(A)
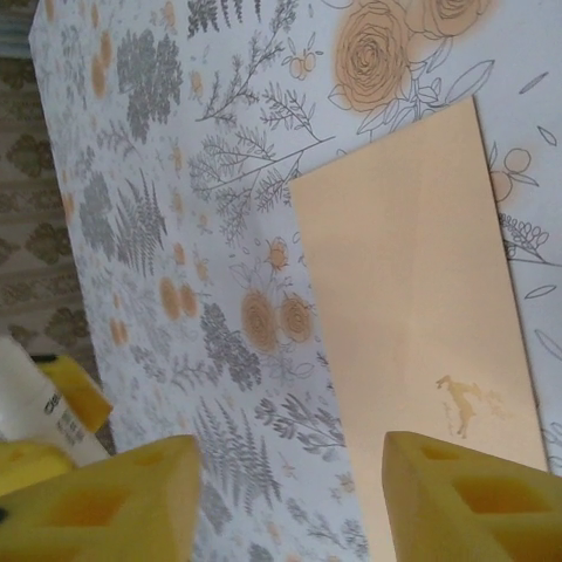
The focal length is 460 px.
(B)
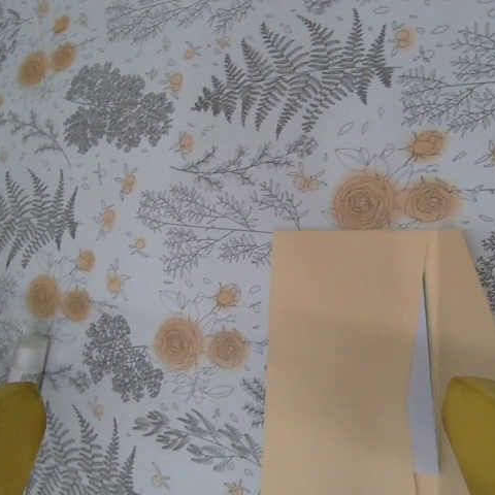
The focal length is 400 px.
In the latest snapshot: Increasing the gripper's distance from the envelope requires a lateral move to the left.
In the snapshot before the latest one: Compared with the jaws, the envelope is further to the right in the image.
